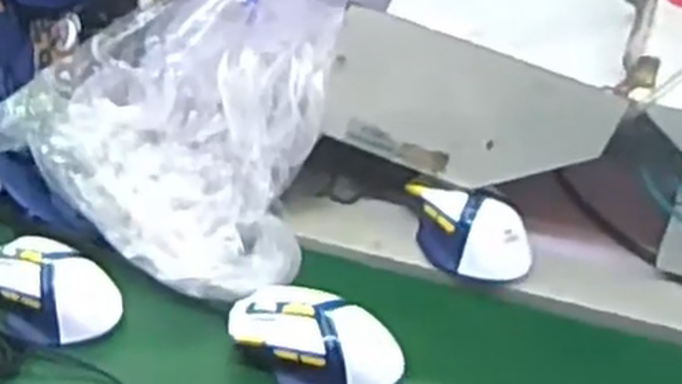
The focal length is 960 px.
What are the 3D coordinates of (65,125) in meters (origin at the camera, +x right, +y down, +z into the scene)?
(-0.228, -0.055, 0.769)

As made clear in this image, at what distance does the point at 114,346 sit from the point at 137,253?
75mm

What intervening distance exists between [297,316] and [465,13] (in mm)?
362

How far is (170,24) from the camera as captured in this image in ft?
2.735

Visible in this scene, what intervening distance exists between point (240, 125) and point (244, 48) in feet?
0.227

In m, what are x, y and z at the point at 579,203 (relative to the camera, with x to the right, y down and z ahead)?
(0.191, 0.010, 0.820)

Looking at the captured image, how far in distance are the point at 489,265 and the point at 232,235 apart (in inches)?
7.70

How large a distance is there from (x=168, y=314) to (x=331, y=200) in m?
0.184

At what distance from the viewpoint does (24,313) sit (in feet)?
2.295

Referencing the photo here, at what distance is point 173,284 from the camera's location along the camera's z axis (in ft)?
2.391

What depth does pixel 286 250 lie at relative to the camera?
2.440 feet

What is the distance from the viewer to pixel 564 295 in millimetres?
774

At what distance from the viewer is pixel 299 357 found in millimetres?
666

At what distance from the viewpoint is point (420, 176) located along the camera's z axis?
2.611 feet

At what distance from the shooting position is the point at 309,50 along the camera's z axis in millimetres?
752

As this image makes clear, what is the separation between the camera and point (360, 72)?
0.726m

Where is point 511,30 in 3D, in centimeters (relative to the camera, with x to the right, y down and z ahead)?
(14.9, -14.4, 89.4)
